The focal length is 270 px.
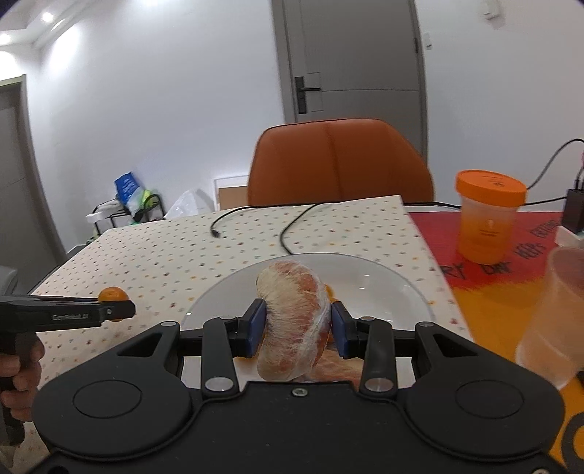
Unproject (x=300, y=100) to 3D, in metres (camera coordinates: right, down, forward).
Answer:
(0.001, -0.844, 1.484)

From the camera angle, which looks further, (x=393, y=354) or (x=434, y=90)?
(x=434, y=90)

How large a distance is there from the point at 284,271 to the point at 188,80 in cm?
183.7

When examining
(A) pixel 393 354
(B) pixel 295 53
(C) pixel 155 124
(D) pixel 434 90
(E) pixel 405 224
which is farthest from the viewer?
(C) pixel 155 124

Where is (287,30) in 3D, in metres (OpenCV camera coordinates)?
(-0.078, -1.260, 1.279)

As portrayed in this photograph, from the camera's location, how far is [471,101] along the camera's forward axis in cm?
89.7

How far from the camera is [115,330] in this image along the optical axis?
25.7 centimetres

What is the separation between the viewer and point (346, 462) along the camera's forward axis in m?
0.035

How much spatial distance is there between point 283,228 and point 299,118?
4.262ft

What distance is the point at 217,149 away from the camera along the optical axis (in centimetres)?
167.3

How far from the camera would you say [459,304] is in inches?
9.88

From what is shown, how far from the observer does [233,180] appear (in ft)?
5.703

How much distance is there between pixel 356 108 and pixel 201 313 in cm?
157.5

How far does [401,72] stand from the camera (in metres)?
1.336

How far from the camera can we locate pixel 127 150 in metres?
1.696

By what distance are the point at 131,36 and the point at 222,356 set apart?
229.2 centimetres

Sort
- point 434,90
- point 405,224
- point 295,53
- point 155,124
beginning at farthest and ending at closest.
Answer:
1. point 155,124
2. point 295,53
3. point 434,90
4. point 405,224

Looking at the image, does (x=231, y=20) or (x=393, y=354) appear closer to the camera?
(x=393, y=354)

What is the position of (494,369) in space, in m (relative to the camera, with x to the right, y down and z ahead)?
(0.051, 0.034, 0.052)

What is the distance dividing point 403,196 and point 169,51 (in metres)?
1.775

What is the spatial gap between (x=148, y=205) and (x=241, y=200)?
0.704 m

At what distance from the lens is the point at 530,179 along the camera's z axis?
2.056ft

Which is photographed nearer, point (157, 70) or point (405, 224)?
point (405, 224)
